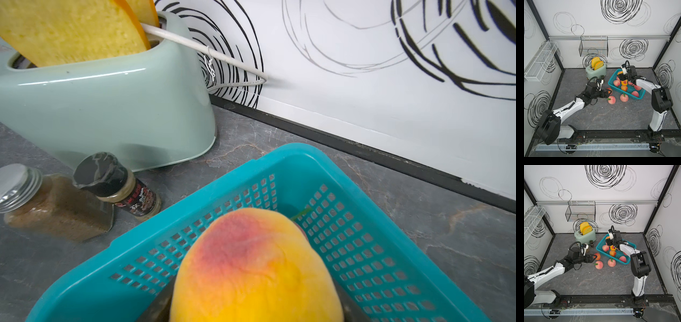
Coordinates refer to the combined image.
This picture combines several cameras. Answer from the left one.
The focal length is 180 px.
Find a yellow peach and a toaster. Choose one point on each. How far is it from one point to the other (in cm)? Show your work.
Yellow peach: pixel (256, 265), depth ≈ 6.3 cm
Toaster: pixel (112, 112), depth ≈ 20.0 cm
Gap across the image ≈ 17.9 cm
Depth gap = 20.0 − 6.3 = 13.7 cm
Straight-line distance = √(gap across the image² + depth gap²) = √(17.9² + 13.7²) = 22.5 cm
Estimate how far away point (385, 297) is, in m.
0.16
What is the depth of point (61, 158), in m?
0.24
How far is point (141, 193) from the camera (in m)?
0.23
